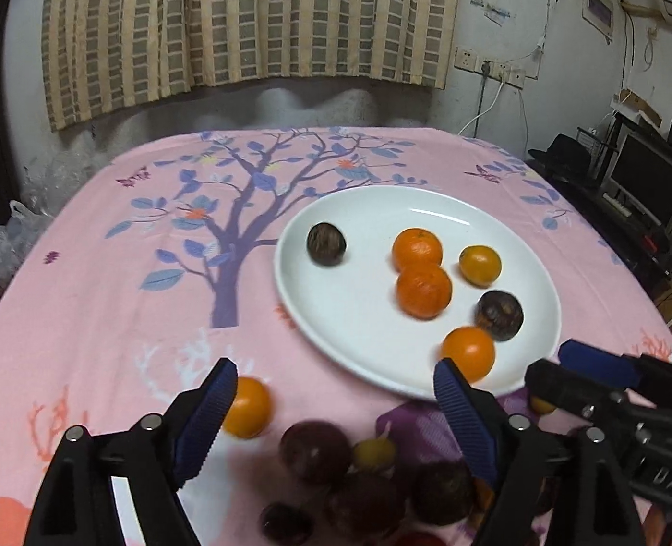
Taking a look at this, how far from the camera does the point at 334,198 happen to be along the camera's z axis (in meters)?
0.304

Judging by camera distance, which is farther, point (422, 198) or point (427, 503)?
point (422, 198)

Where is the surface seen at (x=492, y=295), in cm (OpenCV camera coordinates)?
(12.8, 1.7, 21.7)

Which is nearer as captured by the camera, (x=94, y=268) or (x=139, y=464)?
(x=139, y=464)

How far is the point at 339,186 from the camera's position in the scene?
0.384 metres

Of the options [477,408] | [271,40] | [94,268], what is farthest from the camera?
[271,40]

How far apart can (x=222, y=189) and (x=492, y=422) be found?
15.61 inches

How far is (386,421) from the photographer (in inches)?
6.58

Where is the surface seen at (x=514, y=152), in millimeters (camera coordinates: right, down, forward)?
(781, -536, 1049)

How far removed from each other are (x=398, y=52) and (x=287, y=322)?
2.756 ft

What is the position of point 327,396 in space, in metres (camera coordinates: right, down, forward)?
(-0.005, 0.080, 0.179)

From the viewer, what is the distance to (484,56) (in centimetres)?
78.5

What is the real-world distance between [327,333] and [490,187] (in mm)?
401

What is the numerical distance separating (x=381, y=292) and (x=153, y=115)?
103.7cm

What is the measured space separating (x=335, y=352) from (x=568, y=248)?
372 millimetres

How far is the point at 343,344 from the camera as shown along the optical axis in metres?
0.201

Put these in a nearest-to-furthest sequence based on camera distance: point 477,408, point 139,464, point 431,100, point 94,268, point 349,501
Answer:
point 139,464, point 477,408, point 349,501, point 94,268, point 431,100

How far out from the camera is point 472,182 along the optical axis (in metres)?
0.440

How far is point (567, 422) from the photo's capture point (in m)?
0.158

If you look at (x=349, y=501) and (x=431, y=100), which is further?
(x=431, y=100)

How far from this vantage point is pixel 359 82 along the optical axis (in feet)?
2.800

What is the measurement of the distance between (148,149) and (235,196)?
1.030 ft

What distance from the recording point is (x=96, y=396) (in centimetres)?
15.2
